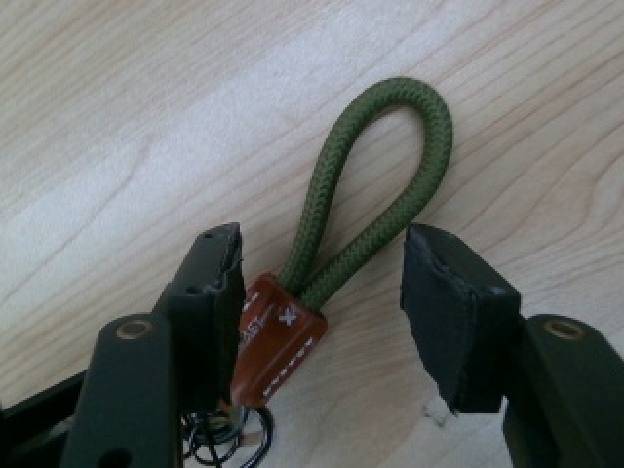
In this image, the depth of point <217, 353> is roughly 0.071 m.
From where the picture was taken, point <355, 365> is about 0.128 m away.
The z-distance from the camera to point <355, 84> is 0.116 m.
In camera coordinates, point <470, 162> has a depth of 0.119 m.
